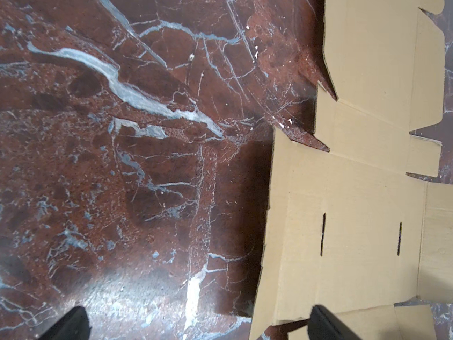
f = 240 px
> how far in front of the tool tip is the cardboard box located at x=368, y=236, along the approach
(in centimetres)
~14.3 cm
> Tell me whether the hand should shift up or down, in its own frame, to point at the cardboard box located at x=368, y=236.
Down
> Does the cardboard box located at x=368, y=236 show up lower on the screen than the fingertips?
No
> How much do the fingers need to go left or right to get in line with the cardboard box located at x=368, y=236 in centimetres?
Right by 18.6 cm
